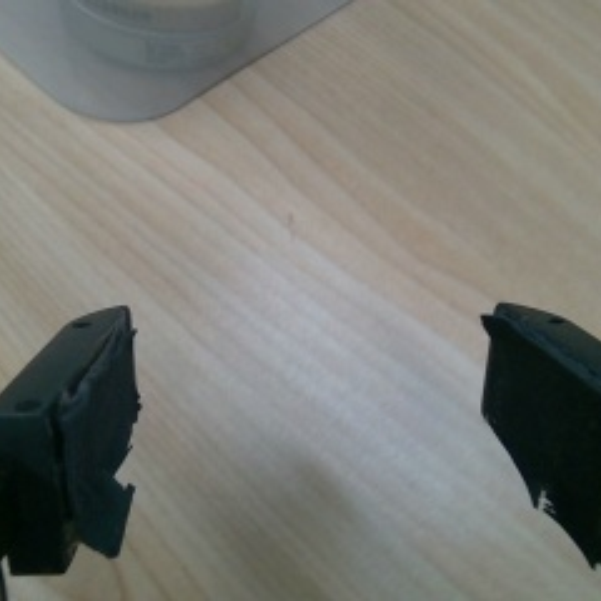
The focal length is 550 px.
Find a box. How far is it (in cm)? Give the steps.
Position in the image: (151, 48)
Edges: (76, 36), (246, 36)
Size in the image = 246 - 76 = 170 px
Physical size: about 5.8 cm
Depth = focal length * physical size / size in the image = 550 * 5.8 / 170 = 18.8 cm
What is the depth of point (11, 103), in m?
0.164
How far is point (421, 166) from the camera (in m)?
0.186
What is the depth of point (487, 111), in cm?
20.4
